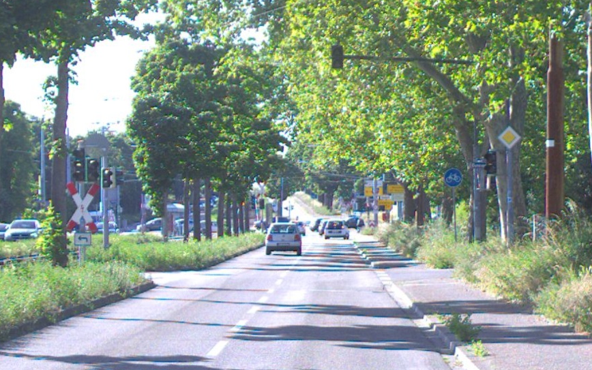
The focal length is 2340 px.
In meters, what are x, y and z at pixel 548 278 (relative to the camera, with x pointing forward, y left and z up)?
(37.83, -4.09, -1.51)

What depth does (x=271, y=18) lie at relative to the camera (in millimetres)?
55109

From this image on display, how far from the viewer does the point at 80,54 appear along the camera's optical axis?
158 feet

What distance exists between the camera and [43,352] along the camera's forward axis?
26617 millimetres

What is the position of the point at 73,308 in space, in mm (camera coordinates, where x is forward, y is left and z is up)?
(35865, 3405, -1883)

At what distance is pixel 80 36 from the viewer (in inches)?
1607

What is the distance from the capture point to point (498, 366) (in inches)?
923

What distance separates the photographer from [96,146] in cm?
5660

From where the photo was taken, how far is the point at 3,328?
92.5ft

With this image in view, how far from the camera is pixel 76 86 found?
48456mm

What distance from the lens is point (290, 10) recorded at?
55.4 metres
